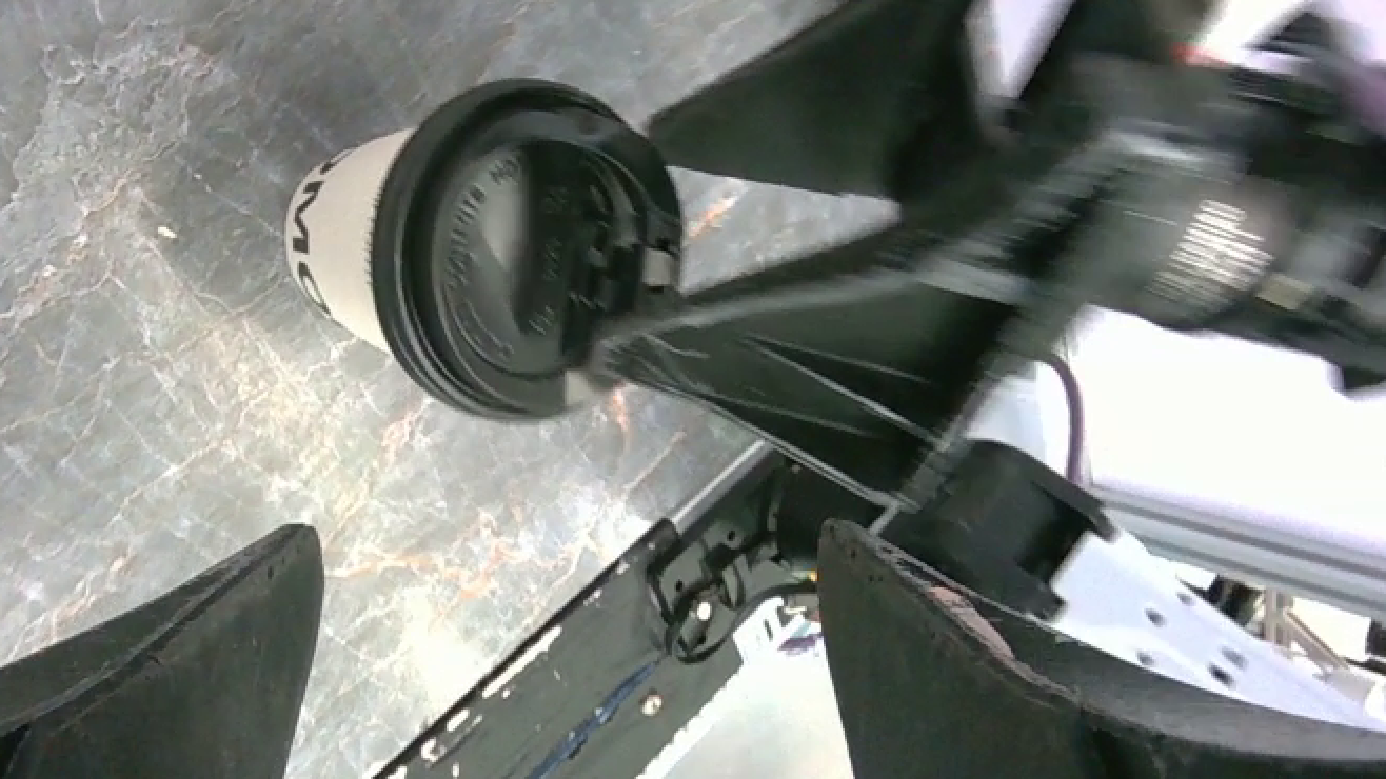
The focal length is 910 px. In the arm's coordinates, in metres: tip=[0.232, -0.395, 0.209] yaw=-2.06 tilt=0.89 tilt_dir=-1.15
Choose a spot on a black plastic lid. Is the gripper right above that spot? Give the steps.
Black plastic lid: pixel (527, 213)
Spot straight below the gripper: (212, 386)
Gap right in the picture: about 0.050 m
Gap up in the picture: about 0.055 m
Picture right, in the arm's axes = (cos(yaw), sin(yaw)) = (cos(-2.06), sin(-2.06)) = (-0.470, -0.883)
Picture up, in the arm's axes = (-sin(yaw), cos(yaw)) = (0.883, -0.470)
Move = gap right * picture right + gap up * picture up = 0.050 * (-0.470, -0.883) + 0.055 * (0.883, -0.470) = (0.025, -0.070) m
New position = tip + move = (0.232, -0.395) + (0.025, -0.070) = (0.257, -0.465) m
Distance to move = sqrt(0.025^2 + (-0.070)^2) = 0.074 m
Lined up (within 0.02 m)? 0.074 >= 0.02, so no
